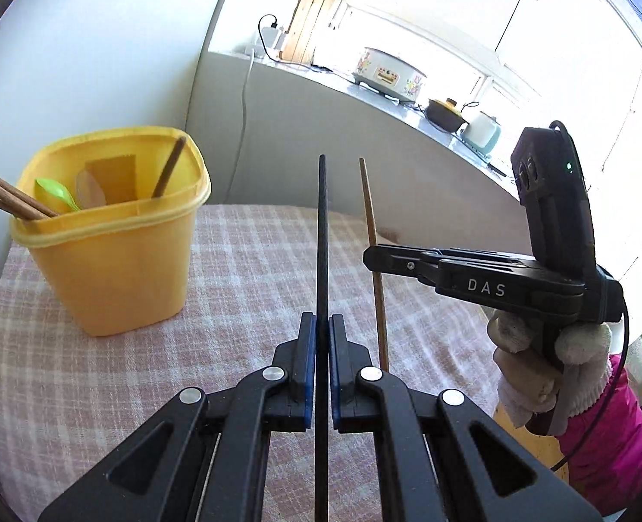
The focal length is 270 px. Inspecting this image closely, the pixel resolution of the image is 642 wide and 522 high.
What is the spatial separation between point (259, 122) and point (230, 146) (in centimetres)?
8.5

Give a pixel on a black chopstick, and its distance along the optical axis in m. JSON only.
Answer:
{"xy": [323, 241], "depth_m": 0.146}

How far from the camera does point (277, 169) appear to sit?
488 mm

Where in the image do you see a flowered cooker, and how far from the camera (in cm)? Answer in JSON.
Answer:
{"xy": [389, 74], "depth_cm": 68.2}

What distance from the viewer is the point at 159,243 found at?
141 mm

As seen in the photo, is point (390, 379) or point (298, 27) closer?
point (390, 379)

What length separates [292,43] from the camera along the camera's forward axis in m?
0.60

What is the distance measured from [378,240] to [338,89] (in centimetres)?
27.5

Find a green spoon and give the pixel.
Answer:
[56,193]

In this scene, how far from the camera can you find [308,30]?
24.78 inches

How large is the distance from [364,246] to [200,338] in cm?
28.2

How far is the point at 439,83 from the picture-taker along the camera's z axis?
0.88m

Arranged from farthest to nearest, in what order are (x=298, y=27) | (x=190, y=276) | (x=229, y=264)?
(x=298, y=27), (x=229, y=264), (x=190, y=276)

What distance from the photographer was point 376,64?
680 mm

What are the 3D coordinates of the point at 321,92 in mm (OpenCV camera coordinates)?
(0, -283, 384)

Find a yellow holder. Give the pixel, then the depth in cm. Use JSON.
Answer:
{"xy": [112, 258], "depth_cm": 12.1}

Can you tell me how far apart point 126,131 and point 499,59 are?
4.265ft

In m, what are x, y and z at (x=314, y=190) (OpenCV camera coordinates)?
(-0.013, -0.136, 0.497)

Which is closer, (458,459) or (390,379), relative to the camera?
(458,459)

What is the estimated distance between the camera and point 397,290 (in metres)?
0.37

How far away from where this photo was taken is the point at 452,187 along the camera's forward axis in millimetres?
425
